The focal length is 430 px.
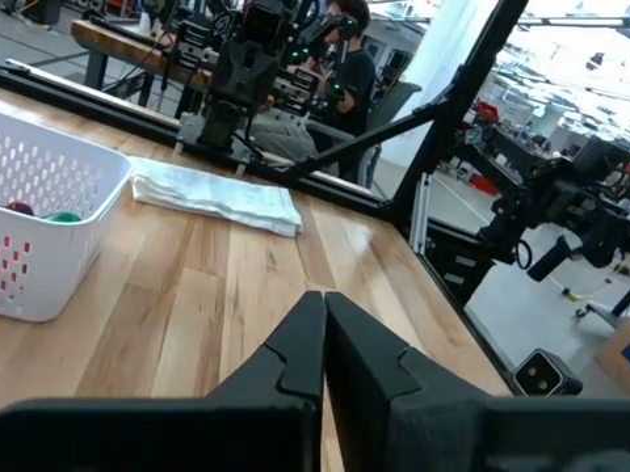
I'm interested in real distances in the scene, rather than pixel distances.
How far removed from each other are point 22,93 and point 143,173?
29.8cm

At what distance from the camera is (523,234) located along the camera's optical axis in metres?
0.868

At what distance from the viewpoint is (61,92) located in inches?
25.96

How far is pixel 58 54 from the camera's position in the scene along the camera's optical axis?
399.6 centimetres

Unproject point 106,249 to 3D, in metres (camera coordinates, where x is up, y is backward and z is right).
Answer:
(-0.013, -0.375, -0.189)

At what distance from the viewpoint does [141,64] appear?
1.560 metres

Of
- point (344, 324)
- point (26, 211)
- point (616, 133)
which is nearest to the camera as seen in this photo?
point (344, 324)

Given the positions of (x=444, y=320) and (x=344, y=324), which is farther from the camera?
(x=444, y=320)

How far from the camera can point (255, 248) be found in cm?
49.9

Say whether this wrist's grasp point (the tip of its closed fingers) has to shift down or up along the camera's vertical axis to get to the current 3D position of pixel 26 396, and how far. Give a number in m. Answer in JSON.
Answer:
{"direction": "down", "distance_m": 0.070}

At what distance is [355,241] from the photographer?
650 mm

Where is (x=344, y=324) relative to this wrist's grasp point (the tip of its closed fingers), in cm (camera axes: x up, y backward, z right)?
(0.2, 2.5, 0.2)

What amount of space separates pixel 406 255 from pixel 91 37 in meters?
1.462

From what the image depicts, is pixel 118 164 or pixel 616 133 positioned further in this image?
pixel 616 133

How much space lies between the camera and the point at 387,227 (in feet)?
2.569

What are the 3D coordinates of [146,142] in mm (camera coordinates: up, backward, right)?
(150, -665, -270)

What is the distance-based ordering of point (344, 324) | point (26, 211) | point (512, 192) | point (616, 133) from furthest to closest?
point (616, 133)
point (512, 192)
point (26, 211)
point (344, 324)

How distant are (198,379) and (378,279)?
1.046ft

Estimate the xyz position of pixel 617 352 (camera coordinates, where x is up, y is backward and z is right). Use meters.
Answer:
(-0.769, -2.891, 1.997)

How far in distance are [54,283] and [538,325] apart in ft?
11.242

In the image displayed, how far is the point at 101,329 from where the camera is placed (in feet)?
0.959

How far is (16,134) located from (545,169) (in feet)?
2.504

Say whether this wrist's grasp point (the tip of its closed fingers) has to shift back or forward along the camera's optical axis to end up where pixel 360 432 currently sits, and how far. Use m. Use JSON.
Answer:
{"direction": "back", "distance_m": 0.037}

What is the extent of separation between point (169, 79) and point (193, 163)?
1.134m

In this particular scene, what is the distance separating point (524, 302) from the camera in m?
3.422

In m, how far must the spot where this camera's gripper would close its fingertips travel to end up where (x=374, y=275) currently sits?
0.468
